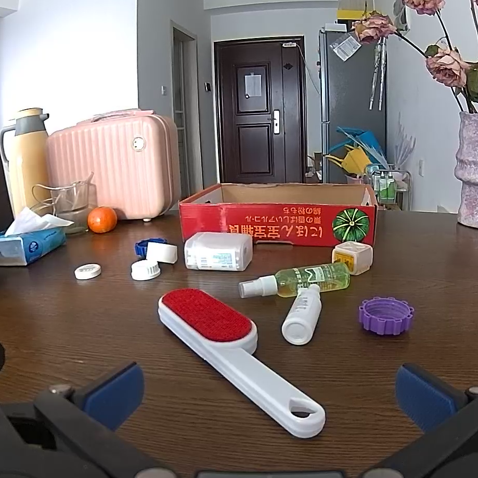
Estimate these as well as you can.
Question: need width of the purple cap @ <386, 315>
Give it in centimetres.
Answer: 5.2

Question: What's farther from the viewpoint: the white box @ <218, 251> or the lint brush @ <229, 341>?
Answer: white box

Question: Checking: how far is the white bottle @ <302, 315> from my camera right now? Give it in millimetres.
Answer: 347

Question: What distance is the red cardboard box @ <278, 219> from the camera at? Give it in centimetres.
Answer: 60.3

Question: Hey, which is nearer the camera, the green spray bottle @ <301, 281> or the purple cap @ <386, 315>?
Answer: purple cap

